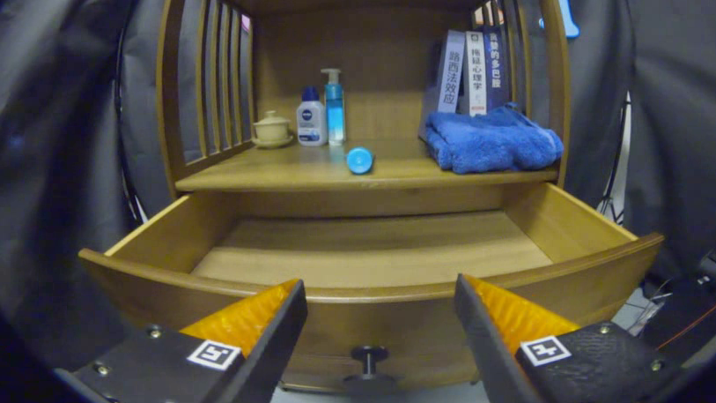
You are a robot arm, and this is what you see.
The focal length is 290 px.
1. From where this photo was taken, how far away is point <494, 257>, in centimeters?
35.7
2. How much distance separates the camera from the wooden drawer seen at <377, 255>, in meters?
0.388
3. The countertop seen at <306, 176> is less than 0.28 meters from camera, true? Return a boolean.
False
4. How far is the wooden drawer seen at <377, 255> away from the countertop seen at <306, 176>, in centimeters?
15.3
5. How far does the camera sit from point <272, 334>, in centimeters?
9.6
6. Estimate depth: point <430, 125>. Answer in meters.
0.453
